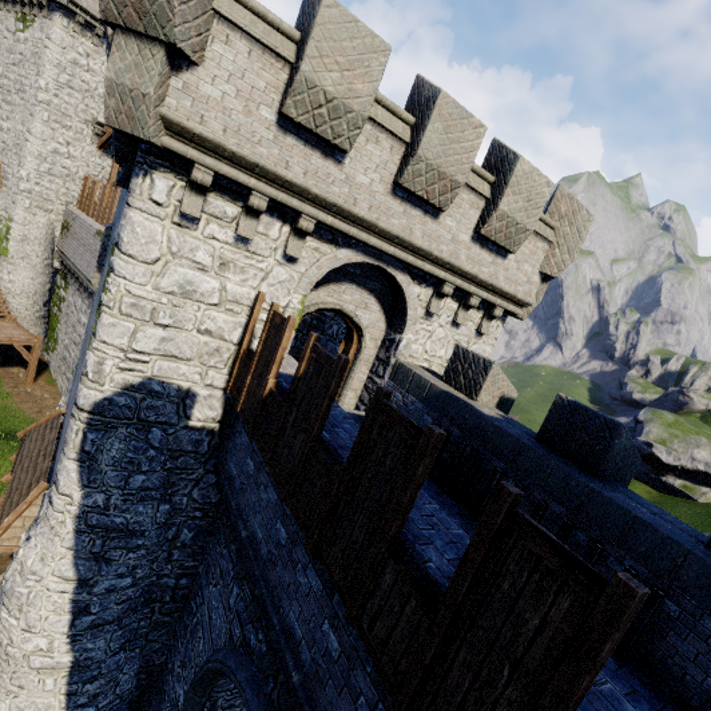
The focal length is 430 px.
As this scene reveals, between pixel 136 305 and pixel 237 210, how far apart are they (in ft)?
8.37

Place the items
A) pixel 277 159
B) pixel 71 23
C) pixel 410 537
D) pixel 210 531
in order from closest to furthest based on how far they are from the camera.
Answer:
1. pixel 410 537
2. pixel 277 159
3. pixel 210 531
4. pixel 71 23

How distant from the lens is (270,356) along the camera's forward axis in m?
7.63

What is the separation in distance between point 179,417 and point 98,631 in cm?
518

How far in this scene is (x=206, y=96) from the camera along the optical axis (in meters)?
7.19

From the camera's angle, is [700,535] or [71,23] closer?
[700,535]

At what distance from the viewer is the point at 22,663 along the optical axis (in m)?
8.91

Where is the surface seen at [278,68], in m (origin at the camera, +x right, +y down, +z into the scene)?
(-1.25, -4.74, 7.50)

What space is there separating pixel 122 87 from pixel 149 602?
1063 cm

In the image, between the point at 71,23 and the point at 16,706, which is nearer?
the point at 16,706

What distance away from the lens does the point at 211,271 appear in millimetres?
8521

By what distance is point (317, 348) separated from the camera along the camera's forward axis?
6.14 metres

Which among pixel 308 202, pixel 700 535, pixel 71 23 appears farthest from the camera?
pixel 71 23

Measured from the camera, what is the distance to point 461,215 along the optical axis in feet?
33.0

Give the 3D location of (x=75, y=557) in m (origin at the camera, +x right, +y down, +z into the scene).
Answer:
(-5.71, 4.17, 8.85)

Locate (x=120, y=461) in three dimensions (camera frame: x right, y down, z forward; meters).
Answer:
(-4.71, 2.17, 8.78)

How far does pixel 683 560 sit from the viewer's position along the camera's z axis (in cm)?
504

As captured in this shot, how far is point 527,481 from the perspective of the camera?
280 inches

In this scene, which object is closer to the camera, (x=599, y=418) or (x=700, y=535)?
(x=700, y=535)

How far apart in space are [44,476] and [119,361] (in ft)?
17.7

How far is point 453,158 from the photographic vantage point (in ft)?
29.1

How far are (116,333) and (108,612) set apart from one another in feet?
20.7

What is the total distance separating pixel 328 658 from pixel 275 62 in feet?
28.8
